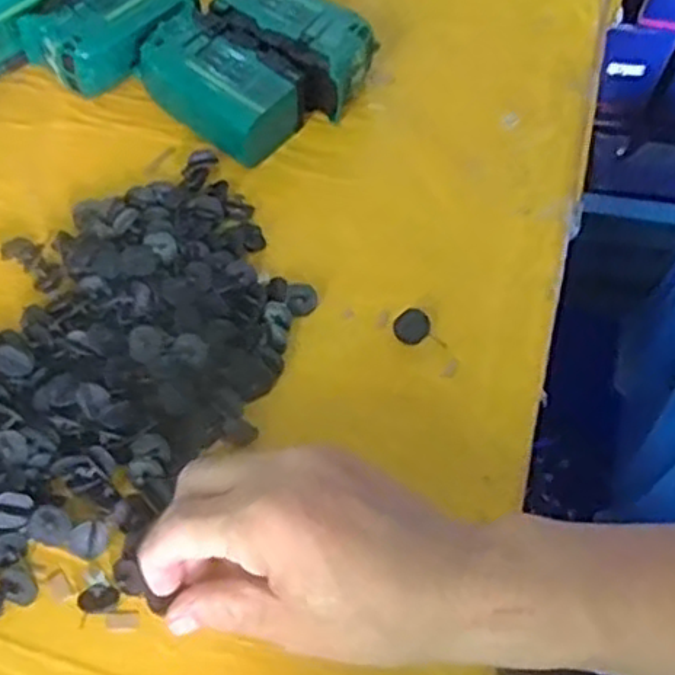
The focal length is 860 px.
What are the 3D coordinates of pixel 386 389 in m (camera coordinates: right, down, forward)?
(0.023, 0.026, 0.423)

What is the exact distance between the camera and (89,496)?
38.3 centimetres

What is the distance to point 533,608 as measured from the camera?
12.09 inches

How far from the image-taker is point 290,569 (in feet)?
1.013

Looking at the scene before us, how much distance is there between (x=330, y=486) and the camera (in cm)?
32.1

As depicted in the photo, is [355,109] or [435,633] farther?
[355,109]

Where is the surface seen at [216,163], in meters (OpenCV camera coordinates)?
(-0.068, -0.097, 0.479)

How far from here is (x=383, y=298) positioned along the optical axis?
448 mm

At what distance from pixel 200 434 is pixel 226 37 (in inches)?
8.98

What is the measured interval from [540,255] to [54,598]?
0.981 feet

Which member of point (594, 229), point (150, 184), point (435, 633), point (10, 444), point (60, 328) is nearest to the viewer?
point (435, 633)

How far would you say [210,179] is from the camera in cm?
47.2

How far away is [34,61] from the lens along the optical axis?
1.681 ft

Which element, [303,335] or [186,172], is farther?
[186,172]

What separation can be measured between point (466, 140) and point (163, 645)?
0.325m

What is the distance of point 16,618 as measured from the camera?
359 millimetres

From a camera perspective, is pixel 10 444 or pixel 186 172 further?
pixel 186 172

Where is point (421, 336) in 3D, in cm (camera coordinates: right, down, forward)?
(4.2, 0.0, 43.7)

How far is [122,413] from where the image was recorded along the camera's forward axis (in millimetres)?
390

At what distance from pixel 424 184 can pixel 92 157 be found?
190mm

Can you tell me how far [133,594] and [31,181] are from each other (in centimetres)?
24.6

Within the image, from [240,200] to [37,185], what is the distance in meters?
0.119

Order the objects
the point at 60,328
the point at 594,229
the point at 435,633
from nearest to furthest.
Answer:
the point at 435,633 → the point at 60,328 → the point at 594,229
